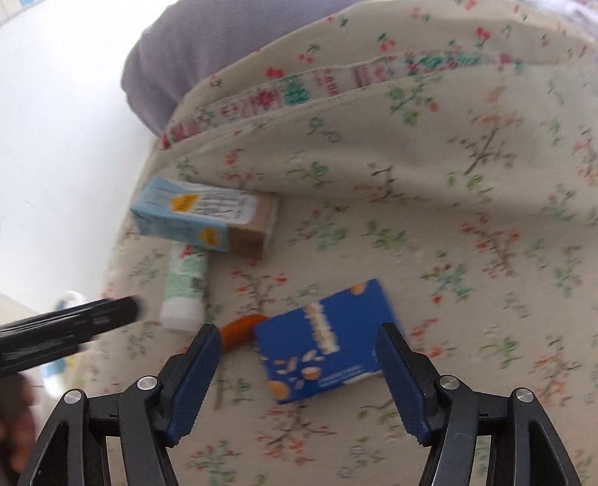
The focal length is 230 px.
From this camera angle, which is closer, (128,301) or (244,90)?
(128,301)

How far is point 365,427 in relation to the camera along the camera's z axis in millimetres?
136

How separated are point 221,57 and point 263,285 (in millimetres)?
197

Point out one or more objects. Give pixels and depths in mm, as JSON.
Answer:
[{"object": "dark blue flat box", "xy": [329, 340], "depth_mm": 148}, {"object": "orange scrap", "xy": [239, 331], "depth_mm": 182}]

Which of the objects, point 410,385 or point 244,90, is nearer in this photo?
point 410,385

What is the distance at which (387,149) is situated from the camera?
0.15m

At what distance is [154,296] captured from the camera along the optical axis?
0.24m

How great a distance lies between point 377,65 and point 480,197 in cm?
11.8

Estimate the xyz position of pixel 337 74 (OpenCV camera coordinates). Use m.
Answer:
(0.027, -0.114, 0.132)

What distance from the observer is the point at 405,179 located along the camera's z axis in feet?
0.52

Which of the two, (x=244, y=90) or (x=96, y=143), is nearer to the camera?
(x=244, y=90)

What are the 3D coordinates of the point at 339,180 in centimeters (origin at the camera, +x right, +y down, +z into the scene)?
(3.2, -5.0, 17.6)

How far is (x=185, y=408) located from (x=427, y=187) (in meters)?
0.18

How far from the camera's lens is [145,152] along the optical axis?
2.648 ft

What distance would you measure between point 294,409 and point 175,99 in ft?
0.97

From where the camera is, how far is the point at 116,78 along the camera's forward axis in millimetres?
606

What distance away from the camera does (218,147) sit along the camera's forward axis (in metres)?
0.20

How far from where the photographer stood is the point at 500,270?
0.496 ft
